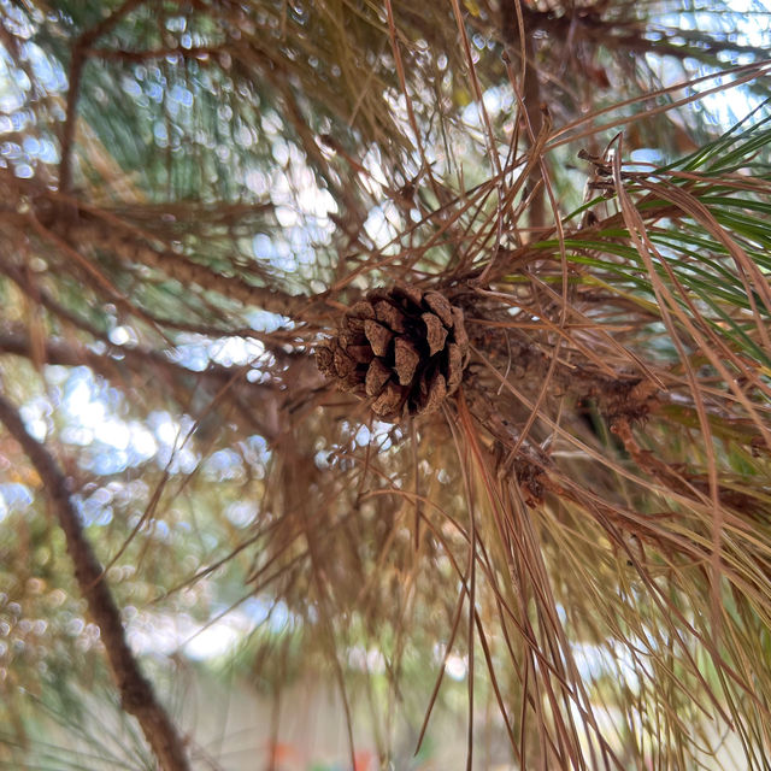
(1) Pixel column 253, row 37 is less than 21 cm from camera, true?
Solution: no
(2) What's the distance from my viewpoint to the pine cone located at column 399, row 351?
Solution: 34.2 cm
(3) How far is pixel column 253, row 37 to the pine cone located at column 399, row 351?
Solution: 17.5 cm
